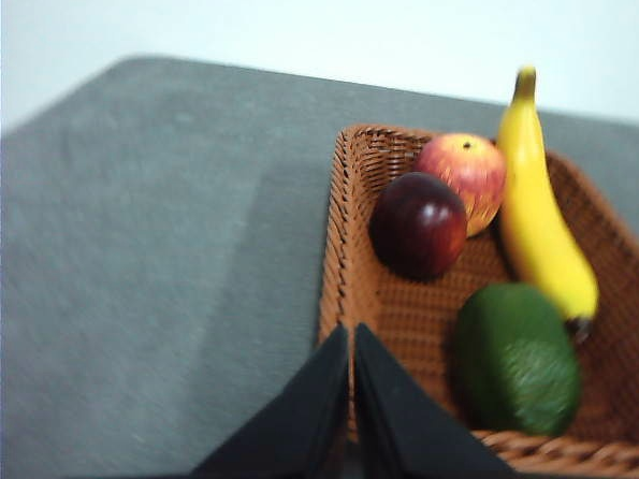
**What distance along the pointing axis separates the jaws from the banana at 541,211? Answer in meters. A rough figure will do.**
approximately 0.22m

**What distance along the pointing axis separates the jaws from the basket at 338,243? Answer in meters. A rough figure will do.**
approximately 0.14m

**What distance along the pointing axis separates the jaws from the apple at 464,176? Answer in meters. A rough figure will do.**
approximately 0.22m

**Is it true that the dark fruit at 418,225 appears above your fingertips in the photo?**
yes

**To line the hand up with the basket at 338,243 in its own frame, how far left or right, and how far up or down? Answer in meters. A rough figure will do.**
0.01m to the left, 0.03m down

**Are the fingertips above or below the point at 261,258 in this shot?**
below

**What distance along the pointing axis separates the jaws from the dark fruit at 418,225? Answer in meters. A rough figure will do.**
approximately 0.17m

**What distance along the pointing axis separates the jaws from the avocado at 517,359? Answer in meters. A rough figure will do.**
approximately 0.08m

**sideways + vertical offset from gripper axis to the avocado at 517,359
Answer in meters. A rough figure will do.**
0.07m to the right, 0.06m down

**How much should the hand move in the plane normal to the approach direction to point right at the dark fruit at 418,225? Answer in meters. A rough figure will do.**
0.04m to the right, 0.04m down

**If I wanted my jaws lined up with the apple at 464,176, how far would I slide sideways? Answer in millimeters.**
77mm to the right

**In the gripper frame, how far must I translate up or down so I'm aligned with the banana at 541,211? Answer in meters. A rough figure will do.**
0.04m down

